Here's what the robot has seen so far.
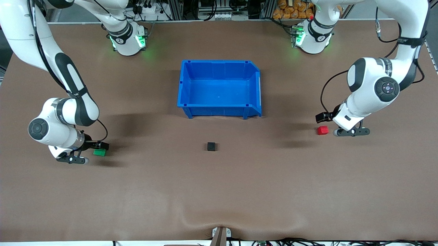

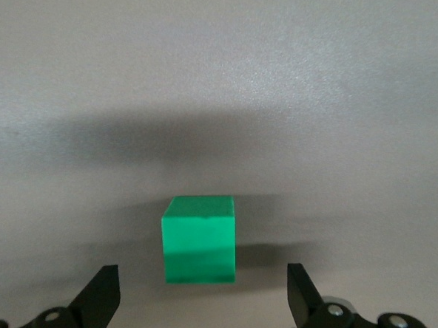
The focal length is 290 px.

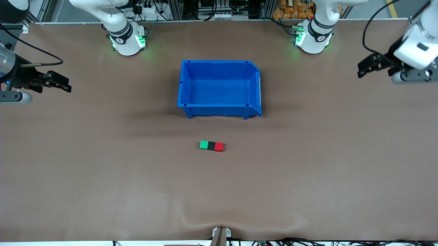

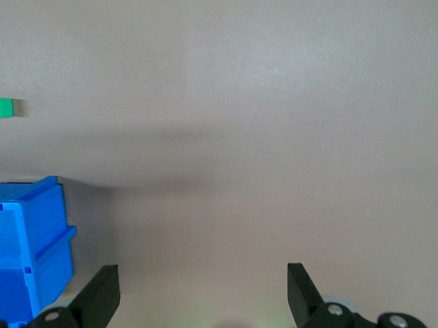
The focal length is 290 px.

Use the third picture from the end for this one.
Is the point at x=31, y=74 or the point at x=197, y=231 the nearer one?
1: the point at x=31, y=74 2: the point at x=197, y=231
2: the point at x=197, y=231

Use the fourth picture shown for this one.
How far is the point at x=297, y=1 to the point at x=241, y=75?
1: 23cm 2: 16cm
2: 16cm

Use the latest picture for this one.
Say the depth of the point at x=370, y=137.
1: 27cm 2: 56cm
2: 56cm

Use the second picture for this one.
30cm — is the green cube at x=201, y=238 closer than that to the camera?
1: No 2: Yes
2: Yes

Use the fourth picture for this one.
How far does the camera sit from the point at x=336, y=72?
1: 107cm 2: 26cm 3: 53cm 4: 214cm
3: 53cm

